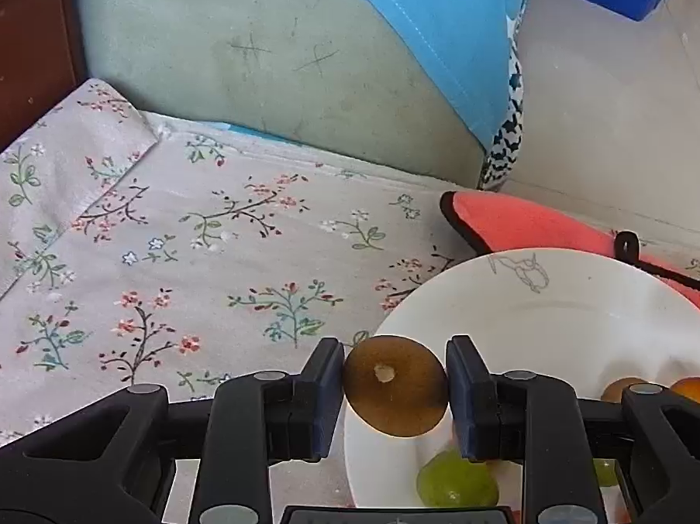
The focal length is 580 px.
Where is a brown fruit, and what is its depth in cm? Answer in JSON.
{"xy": [392, 378], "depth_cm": 13.8}
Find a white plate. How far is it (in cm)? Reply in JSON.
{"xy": [577, 318], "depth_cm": 29.1}
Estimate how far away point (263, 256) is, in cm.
32.7
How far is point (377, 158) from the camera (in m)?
0.404
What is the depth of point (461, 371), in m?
0.120
